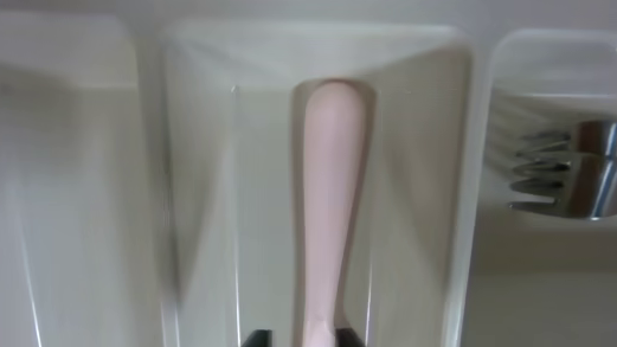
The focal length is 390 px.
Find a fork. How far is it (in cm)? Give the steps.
Pixel: (596, 188)
Endpoints: (595, 219), (602, 157)
Span in pixels = √((602 − 595)² + (219 − 157)²) = 62 px
Real span ≈ 2.4 cm
Distance = focal length × real span ÷ span in pixels = 390 × 2.4 ÷ 62 = 15.1 cm
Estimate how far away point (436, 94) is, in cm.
10.8
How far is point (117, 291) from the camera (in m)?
0.154
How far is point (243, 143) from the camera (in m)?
0.142
